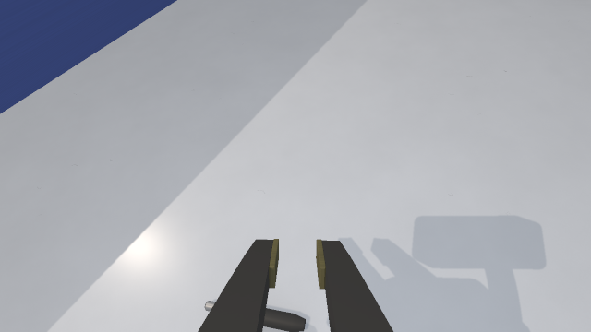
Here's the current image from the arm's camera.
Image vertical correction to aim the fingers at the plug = down
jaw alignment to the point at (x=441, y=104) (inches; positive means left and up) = [-5.4, 2.1]
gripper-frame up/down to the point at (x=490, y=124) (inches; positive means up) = 1.5
